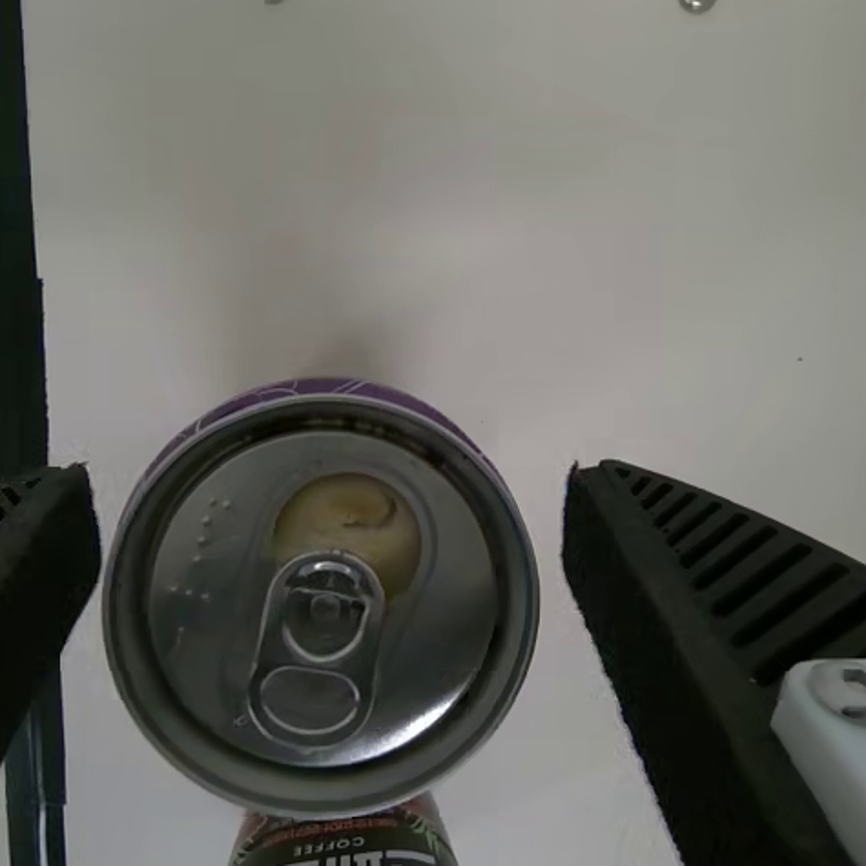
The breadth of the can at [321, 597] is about 55 mm.
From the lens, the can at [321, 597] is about 90 mm away.
